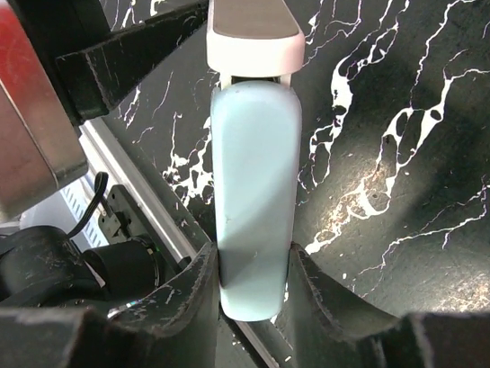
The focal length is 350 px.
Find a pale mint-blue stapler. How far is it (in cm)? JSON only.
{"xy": [255, 40], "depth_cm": 9.4}
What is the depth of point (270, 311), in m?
0.142
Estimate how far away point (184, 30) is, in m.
0.157
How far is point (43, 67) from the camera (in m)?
0.108
